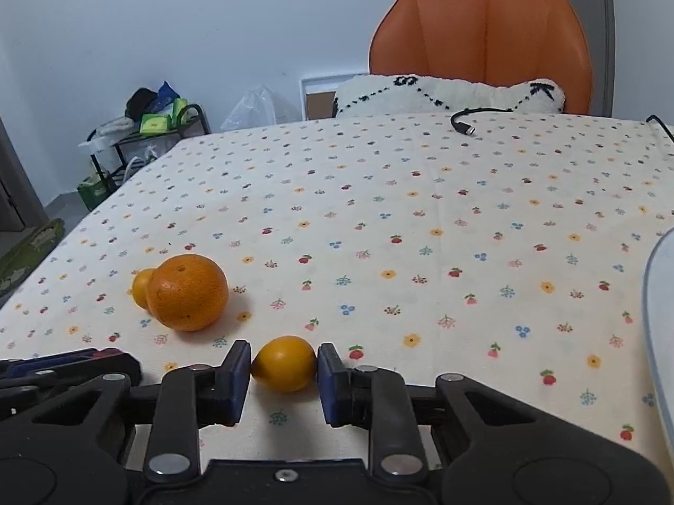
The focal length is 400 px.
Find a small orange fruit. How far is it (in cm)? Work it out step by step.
Location: (188, 290)
Edge pixels: (146, 292), (228, 292)
Apparent size = 228 − 146 = 82 px
Real size ≈ 4.3 cm
Distance = focal length × real size / apparent size = 400 × 4.3 / 82 = 21.0 cm
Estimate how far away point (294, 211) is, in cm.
28.9
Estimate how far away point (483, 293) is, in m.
0.18
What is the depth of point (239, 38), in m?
1.54
